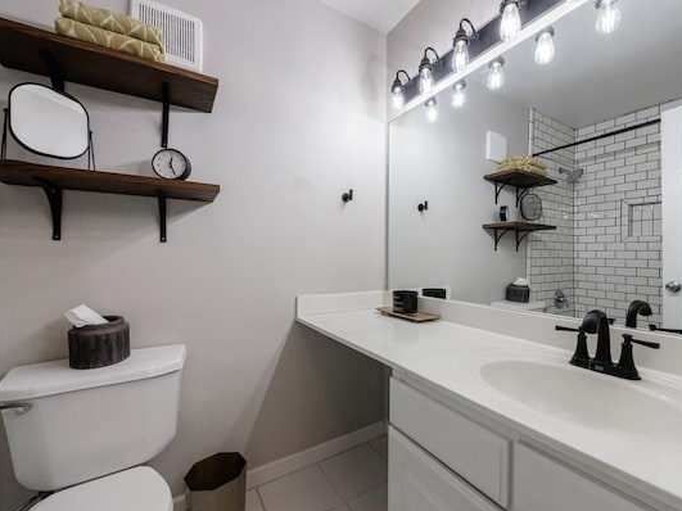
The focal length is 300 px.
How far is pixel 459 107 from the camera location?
144cm

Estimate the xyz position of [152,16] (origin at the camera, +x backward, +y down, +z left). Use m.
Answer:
(-1.24, -0.93, 0.72)

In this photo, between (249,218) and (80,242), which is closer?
(80,242)

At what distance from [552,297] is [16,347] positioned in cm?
187

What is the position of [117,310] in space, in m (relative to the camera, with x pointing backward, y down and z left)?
(-1.23, 0.21, 0.83)

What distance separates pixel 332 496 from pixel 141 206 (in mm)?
1490

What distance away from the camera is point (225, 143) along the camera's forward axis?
4.55 feet

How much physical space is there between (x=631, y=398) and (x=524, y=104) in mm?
1082

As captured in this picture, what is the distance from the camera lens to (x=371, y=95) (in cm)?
176

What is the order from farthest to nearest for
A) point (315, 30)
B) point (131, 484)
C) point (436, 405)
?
point (315, 30) > point (131, 484) > point (436, 405)

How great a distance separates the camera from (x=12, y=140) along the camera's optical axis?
1097 millimetres

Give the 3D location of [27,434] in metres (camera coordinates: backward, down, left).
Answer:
(-0.97, 0.52, 0.90)

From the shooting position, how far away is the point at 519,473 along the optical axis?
59cm

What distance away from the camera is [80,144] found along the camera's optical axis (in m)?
1.12

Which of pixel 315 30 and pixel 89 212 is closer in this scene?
pixel 89 212

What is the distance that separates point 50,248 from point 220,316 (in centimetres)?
61

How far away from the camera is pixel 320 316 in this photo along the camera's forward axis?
1557 mm

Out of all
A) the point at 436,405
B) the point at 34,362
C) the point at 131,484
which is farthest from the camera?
the point at 34,362

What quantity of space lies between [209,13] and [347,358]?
1.76 metres

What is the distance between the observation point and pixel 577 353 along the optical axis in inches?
33.3

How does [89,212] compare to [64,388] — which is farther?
[89,212]

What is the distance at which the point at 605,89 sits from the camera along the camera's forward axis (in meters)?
0.94

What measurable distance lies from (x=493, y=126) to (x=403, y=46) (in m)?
0.79
